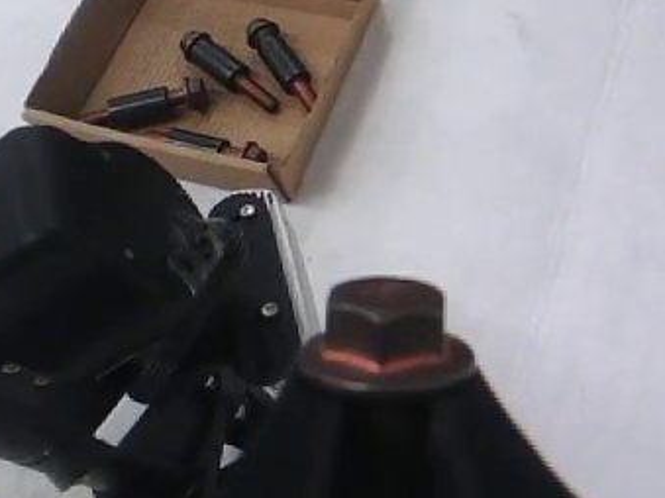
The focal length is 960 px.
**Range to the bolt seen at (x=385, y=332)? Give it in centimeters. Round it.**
11 cm, roughly.

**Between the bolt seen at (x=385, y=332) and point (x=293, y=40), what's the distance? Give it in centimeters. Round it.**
Around 48 cm, point to point.

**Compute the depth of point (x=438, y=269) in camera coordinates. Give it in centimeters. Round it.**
It's about 49 cm away.

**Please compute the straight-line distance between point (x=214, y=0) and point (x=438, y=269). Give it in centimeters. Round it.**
Just about 23 cm.

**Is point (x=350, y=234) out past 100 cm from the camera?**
No

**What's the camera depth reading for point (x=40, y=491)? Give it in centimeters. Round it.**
About 48 cm from the camera.

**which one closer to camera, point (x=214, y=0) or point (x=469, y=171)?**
Should be point (x=469, y=171).

